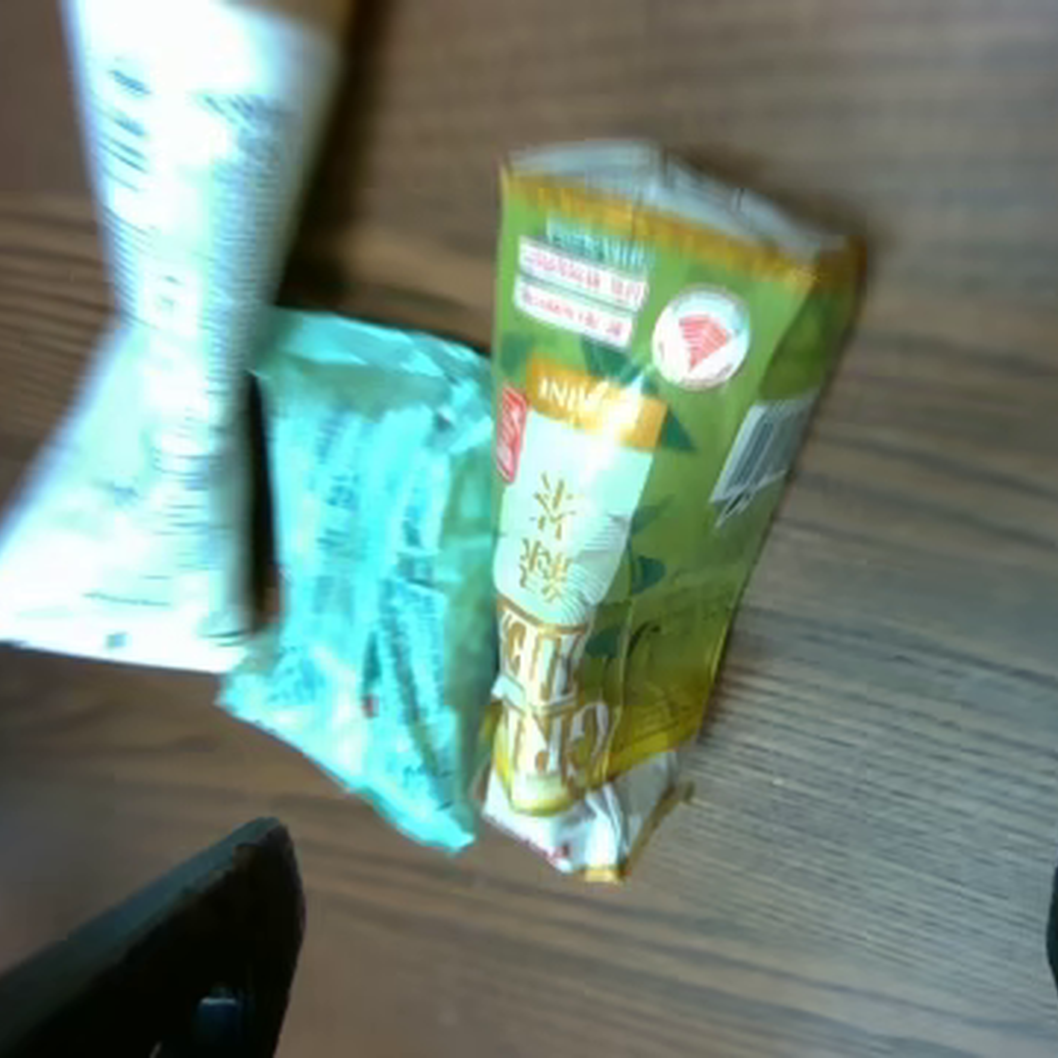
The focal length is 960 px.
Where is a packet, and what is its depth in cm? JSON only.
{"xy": [674, 295], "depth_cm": 14.5}
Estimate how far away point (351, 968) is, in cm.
32.2
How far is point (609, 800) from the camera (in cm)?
18.8
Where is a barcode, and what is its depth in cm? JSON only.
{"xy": [774, 427], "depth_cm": 16.3}
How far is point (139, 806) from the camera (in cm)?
34.0
